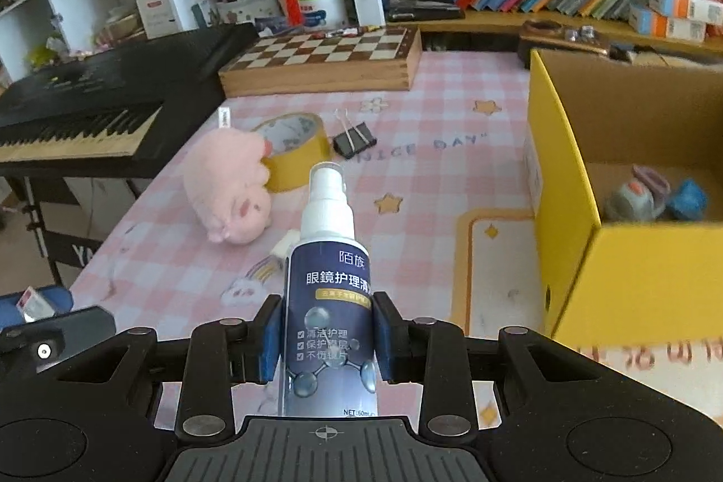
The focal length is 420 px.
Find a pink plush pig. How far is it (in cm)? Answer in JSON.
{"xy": [225, 175], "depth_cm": 34.5}
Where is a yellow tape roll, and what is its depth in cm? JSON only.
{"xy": [291, 167], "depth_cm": 40.5}
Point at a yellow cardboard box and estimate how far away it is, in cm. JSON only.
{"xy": [661, 281], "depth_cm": 17.2}
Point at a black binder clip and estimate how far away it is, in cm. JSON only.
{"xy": [353, 140], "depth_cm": 44.5}
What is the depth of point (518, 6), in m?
0.608
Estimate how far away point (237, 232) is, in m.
0.345
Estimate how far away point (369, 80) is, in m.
0.539
